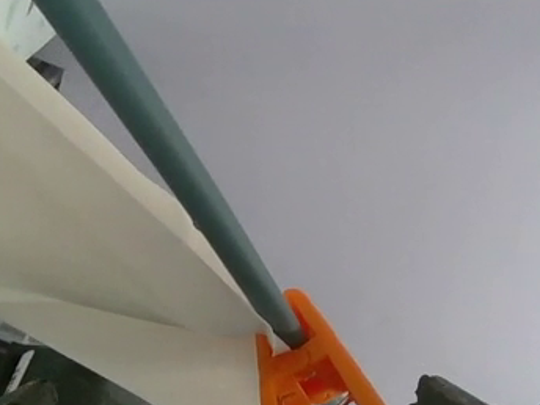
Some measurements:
Distance of the orange clip near [314, 372] from the lens? Use cm. Digits only.
13.3

The orange clip near [314, 372] sits on which side of the fingers, left or right?
right

